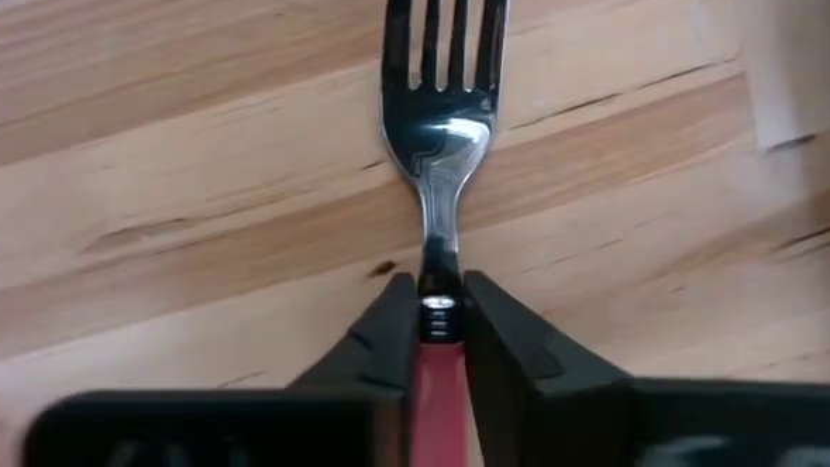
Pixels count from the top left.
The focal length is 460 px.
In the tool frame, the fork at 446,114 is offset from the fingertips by 0.0 centimetres to the right, 4.1 centimetres up and 0.2 centimetres forward.
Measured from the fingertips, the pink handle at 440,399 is 2.4 centimetres away.
